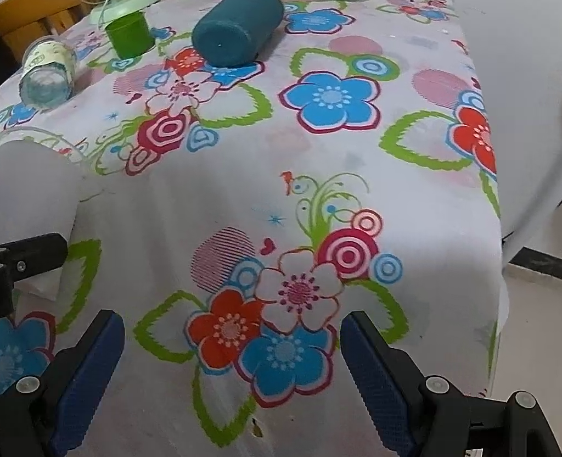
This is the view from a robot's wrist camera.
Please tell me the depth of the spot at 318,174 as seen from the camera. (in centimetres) approximately 20.1cm
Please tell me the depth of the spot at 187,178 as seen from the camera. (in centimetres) approximately 20.8cm
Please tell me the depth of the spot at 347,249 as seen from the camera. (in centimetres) approximately 17.0cm
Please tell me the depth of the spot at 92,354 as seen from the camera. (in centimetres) approximately 8.1cm
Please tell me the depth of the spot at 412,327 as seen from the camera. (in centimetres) approximately 14.4cm
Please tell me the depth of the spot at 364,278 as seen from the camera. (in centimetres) approximately 16.0cm
